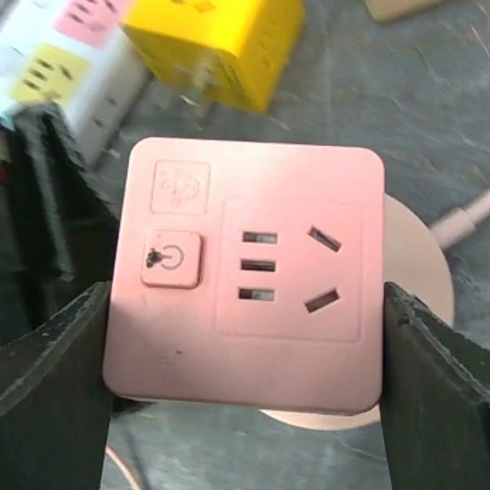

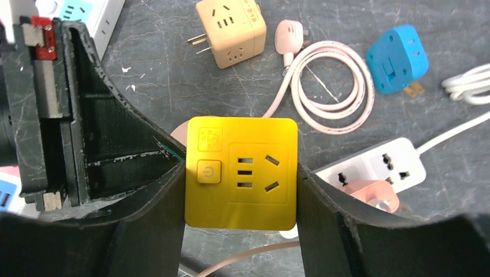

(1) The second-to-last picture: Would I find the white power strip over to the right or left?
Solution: Left.
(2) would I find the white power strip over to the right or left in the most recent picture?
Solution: Right.
